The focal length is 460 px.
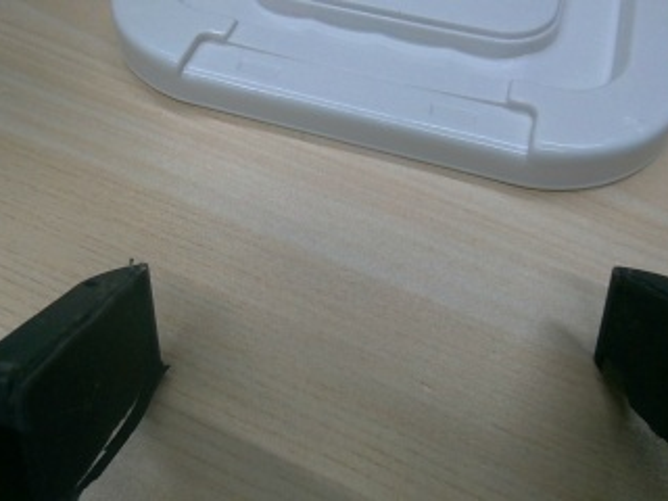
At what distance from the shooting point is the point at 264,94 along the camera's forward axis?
0.120m

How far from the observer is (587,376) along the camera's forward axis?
95 mm

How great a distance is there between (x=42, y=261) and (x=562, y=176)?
0.128 meters

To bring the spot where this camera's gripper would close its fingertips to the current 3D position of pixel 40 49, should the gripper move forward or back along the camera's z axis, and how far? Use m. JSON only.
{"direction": "forward", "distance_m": 0.030}

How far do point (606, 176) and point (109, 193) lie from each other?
126 mm

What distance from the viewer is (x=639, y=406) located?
0.075 m

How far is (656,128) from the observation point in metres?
0.109

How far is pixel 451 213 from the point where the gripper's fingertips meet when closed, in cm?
2.6

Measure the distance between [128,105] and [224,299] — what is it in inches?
2.72

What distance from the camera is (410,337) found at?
0.099 meters

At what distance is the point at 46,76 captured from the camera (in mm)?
137

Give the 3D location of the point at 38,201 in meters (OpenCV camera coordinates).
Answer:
(-0.076, -0.013, 0.116)

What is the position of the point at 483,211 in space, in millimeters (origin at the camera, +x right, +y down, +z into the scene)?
(37, -10, 114)

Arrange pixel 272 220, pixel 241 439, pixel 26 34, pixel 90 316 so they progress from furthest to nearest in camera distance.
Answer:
pixel 26 34, pixel 272 220, pixel 241 439, pixel 90 316

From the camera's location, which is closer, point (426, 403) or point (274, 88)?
point (426, 403)

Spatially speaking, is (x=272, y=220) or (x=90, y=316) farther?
(x=272, y=220)

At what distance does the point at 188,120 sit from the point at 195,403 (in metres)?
0.078

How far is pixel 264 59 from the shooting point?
12.4 centimetres

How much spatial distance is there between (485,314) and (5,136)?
0.136 meters

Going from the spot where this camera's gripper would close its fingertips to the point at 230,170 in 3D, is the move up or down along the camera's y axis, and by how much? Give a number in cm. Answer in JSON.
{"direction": "up", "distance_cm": 2.8}

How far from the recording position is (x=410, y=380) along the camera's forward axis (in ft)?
0.311

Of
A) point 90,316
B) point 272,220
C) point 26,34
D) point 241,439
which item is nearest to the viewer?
point 90,316

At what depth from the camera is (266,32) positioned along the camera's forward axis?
131 mm

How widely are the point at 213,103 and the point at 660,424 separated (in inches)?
4.82

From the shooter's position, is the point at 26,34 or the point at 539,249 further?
the point at 26,34

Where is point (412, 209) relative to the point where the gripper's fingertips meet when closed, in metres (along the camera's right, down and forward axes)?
(0.010, -0.017, 0.002)

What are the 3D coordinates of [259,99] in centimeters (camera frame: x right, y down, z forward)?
(-2.0, -4.0, 12.1)
